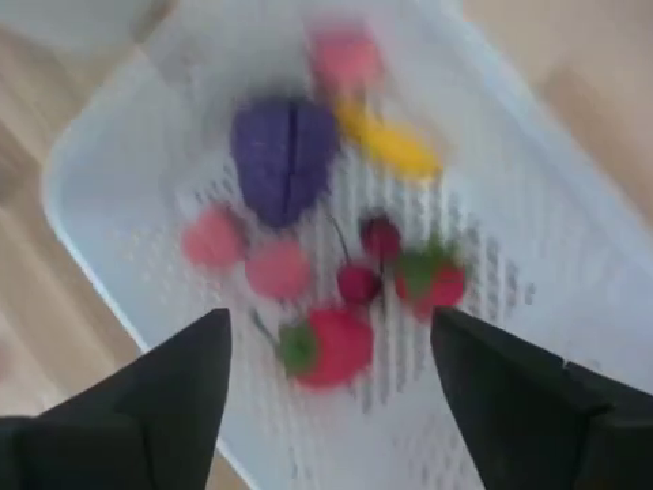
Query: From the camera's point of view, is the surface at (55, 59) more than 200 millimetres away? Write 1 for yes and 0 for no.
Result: 1
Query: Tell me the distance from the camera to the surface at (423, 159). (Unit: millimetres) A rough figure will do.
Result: 214 millimetres
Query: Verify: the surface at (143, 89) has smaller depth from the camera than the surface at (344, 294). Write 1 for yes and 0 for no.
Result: 1
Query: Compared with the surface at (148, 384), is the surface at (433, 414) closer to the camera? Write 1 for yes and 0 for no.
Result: 0
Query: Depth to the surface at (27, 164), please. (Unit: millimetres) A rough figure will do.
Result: 251 millimetres
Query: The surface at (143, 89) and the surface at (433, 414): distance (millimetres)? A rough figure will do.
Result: 205 millimetres
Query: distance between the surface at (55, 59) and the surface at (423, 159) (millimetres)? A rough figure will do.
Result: 216 millimetres
